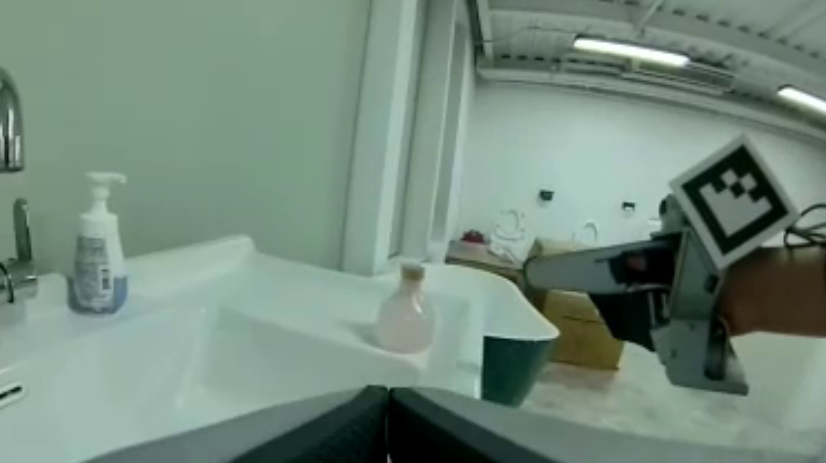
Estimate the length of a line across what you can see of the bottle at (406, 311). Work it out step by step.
Actual size: about 11.1 cm
Edge pixels: (402, 350), (412, 263)
Apparent size = sqrt((412 - 402)^2 + (350 - 263)^2) = 88 px
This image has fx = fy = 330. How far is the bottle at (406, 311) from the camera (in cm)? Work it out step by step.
Distance from the camera = focal length * actual size / apparent size = 330 * 11.1 / 88 = 41.6 cm
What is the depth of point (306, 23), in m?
0.96
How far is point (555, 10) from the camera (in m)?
2.61
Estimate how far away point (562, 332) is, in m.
1.88
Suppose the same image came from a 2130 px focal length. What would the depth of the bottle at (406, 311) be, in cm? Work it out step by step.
Distance from the camera = focal length * actual size / apparent size = 2130 * 11.1 / 88 = 268.7 cm
